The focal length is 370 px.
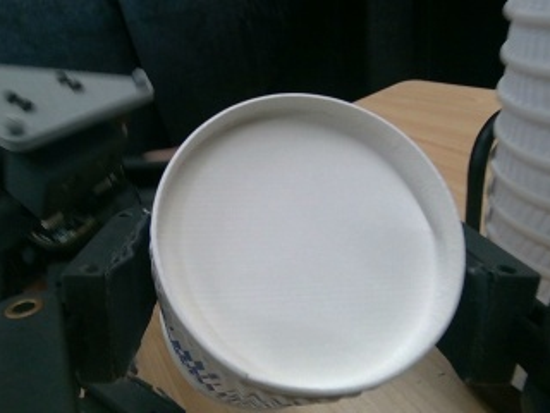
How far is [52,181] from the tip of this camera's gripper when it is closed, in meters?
0.078

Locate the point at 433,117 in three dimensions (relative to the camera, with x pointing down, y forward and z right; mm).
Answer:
(-113, 490, 201)

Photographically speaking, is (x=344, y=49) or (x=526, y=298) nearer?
(x=526, y=298)

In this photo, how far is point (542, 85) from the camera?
12.2 cm

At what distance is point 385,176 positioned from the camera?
0.085 metres

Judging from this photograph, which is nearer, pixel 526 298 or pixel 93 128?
pixel 526 298

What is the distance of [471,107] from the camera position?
0.491 m

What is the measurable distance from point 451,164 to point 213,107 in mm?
999

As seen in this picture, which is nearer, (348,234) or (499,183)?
(348,234)

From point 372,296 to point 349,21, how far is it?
1.534 metres

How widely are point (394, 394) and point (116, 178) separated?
0.183m

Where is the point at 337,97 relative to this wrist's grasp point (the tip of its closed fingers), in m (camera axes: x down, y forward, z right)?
(-0.448, 1.419, 0.250)

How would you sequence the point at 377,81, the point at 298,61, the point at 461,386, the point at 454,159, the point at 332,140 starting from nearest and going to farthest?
the point at 332,140, the point at 461,386, the point at 454,159, the point at 298,61, the point at 377,81

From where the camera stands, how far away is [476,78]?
1495 millimetres

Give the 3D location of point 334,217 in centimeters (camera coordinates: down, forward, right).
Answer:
(0.2, 7.8, 1.2)

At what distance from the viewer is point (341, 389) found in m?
0.062

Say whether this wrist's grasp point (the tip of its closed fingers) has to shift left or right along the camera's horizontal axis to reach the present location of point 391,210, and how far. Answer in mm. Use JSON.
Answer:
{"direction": "right", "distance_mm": 24}

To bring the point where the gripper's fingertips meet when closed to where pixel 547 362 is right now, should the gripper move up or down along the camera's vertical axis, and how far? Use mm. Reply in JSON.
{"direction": "down", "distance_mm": 20}

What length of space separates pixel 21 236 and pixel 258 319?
0.120m

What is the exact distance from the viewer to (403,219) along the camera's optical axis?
0.081 meters

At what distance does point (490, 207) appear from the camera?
0.547ft

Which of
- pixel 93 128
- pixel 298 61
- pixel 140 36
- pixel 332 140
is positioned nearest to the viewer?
pixel 332 140

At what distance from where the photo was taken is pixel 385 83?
155.1 centimetres

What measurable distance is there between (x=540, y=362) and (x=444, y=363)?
0.550ft

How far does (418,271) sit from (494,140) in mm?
111

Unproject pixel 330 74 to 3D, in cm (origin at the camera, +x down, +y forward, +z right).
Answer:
(-51.2, 147.0, 21.4)

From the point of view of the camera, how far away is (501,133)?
0.147 meters
